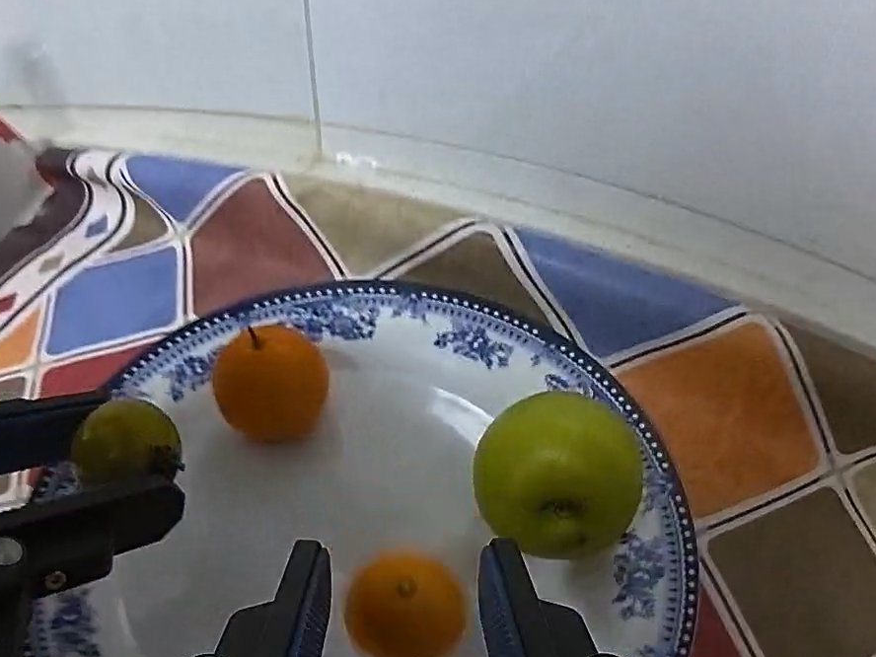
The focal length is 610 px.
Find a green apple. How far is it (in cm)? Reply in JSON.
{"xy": [559, 474], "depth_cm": 15.4}
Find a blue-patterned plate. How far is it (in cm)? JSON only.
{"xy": [668, 504], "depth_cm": 17.8}
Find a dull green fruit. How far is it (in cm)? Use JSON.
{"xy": [125, 435], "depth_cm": 13.4}
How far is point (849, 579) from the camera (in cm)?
16.7
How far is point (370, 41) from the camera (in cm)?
21.7
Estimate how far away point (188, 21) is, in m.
0.242
